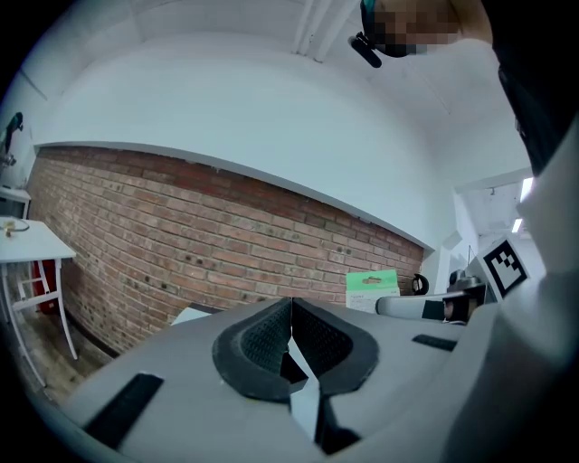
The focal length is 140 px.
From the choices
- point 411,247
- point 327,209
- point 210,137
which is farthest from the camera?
point 411,247

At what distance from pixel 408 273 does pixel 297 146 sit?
1.390m

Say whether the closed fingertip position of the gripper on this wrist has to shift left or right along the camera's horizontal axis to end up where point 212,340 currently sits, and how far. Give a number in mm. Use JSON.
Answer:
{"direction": "left", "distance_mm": 42}

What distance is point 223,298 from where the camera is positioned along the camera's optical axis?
0.580 metres

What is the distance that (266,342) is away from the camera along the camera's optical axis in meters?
0.067

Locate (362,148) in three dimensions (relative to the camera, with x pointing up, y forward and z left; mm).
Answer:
(514, 719, -447)

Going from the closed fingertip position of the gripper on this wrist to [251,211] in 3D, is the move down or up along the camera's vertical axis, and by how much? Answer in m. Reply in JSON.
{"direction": "up", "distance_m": 0.151}

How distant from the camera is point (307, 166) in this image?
0.600 m

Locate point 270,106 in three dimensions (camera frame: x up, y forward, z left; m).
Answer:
(0.657, 0.566, 0.103)

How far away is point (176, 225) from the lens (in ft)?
1.771

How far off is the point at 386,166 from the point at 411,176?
1.214ft

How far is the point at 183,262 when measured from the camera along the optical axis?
537 millimetres

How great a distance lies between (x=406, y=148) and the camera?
3.020 feet

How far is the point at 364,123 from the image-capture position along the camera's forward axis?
0.757 metres

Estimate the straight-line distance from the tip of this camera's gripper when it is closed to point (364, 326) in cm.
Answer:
6.1

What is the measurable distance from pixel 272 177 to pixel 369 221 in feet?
2.117

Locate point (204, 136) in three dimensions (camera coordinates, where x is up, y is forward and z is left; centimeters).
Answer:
(42.0, 47.2, 37.8)

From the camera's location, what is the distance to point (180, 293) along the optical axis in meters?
0.517

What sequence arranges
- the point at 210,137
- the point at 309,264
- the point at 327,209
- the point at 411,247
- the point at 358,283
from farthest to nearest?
the point at 411,247 → the point at 327,209 → the point at 309,264 → the point at 210,137 → the point at 358,283

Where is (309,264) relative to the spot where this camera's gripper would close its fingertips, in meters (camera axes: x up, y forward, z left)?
(-0.128, 0.609, -0.096)

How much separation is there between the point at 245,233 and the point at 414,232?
120.5cm

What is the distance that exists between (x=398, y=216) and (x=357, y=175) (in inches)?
16.79

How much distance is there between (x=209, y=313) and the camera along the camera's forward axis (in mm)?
501

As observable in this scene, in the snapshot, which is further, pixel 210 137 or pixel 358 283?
pixel 210 137

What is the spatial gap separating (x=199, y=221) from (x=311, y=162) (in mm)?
602

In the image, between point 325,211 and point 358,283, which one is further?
point 325,211

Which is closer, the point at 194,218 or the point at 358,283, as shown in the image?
the point at 358,283
